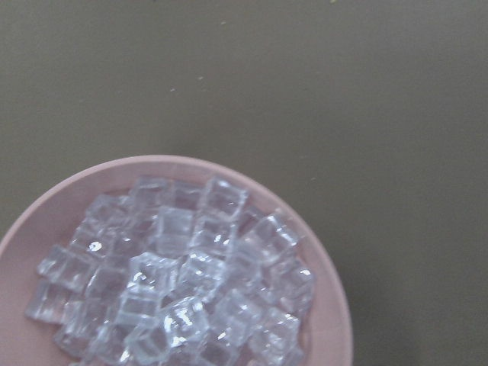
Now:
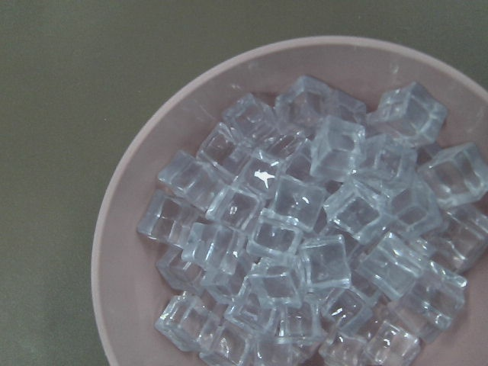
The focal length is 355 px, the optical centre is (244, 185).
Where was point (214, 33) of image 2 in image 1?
[95, 130]
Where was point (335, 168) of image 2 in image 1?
[178, 241]
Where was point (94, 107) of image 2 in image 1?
[1, 205]
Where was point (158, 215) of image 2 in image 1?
[43, 299]
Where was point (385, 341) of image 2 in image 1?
out of view
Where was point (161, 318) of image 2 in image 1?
out of view
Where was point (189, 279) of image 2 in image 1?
[81, 347]
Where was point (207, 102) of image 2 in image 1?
[60, 208]
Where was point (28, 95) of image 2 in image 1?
out of view
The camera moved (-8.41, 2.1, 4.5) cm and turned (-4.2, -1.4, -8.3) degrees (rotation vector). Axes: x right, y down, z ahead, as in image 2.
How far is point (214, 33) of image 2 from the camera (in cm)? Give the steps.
Same point in image 1: (95, 130)
Lens distortion: small
Corrected for the turn = (95, 130) rotated by (4.2, 1.4, 8.3) degrees = (114, 83)
Disparity in x = 114 − 214 = -100 px
Pixels from centre = 114 − 244 = -130 px
Depth = (focal length × move right − pixels from centre × move ahead) / disparity = (355 × (-8.41) − (-130) × 4.5) / (-100) = (-2985.55 − (-585)) / (-100) = -2400.55 / (-100) = 24.0 cm
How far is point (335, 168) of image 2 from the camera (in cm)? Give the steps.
Same point in image 1: (178, 241)
Lens distortion: small
Corrected for the turn = (178, 241) rotated by (4.2, 1.4, 8.3) degrees = (182, 205)
Disparity in x = 182 − 335 = -153 px
Pixels from centre = 182 − 244 = -62 px
Depth = (focal length × move right − pixels from centre × move ahead) / disparity = (355 × (-8.41) − (-62) × 4.5) / (-153) = (-2985.55 − (-279)) / (-153) = -2706.55 / (-153) = 17.7 cm
